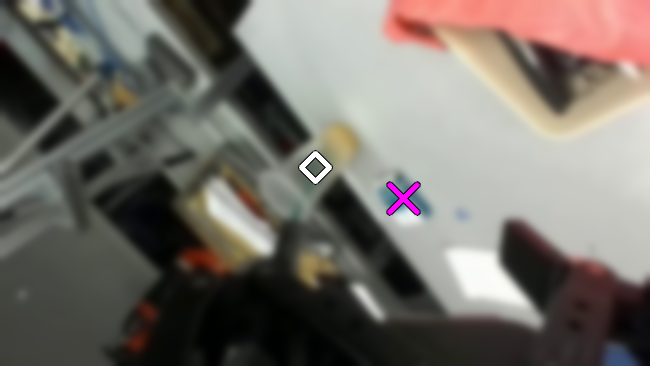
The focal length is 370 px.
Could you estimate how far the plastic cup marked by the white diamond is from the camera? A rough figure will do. ~59 centimetres
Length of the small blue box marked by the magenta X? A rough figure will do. ~11 centimetres
